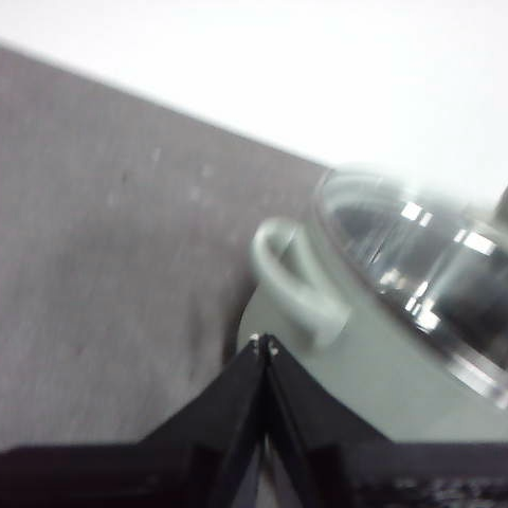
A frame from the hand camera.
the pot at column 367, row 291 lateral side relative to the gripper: right
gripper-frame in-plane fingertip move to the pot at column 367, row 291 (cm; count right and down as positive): 4.8, 2.3
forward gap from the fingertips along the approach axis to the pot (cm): 8.9
